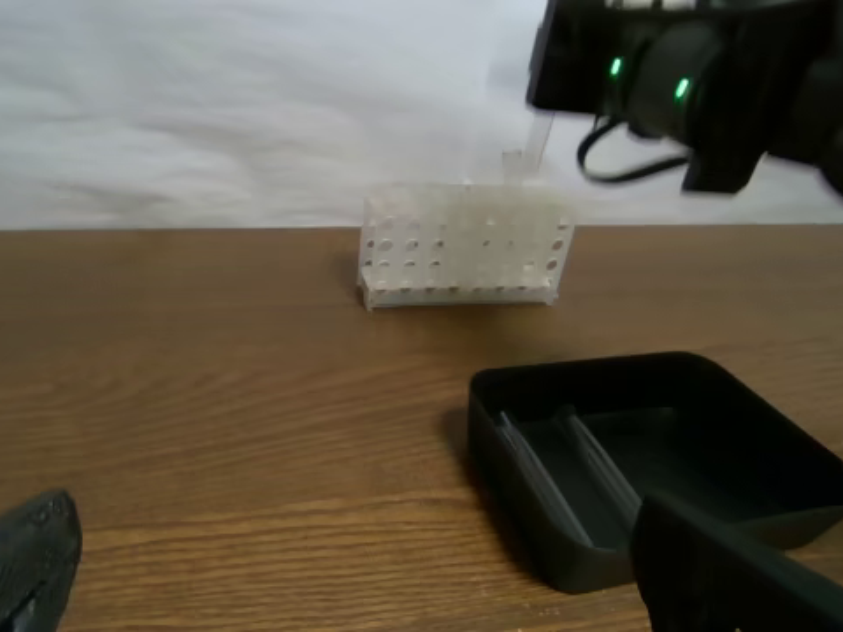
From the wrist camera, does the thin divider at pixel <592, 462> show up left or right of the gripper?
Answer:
Right.
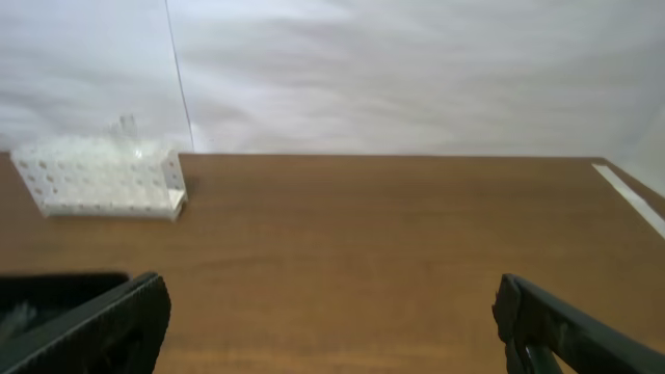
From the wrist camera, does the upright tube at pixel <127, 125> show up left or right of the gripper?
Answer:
Left.
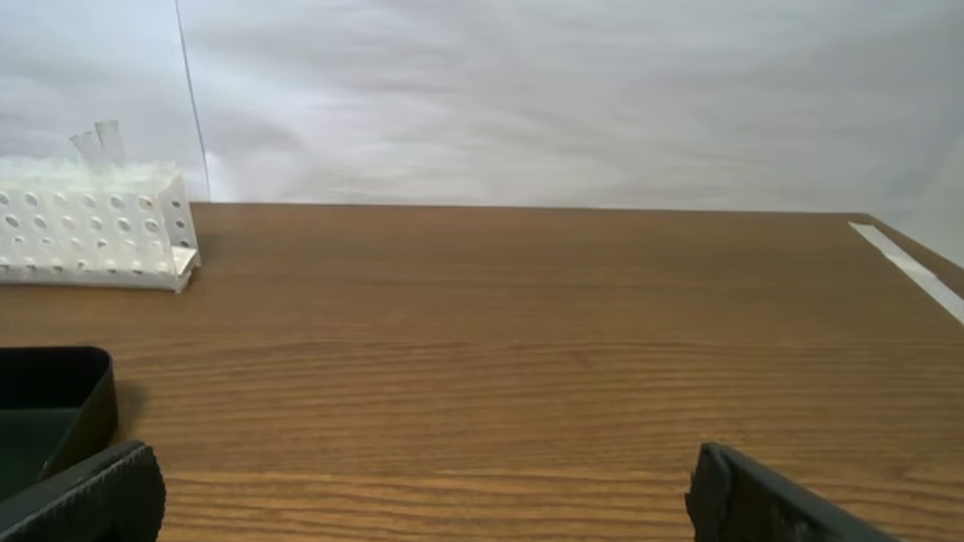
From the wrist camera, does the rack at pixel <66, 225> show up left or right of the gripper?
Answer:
Left.
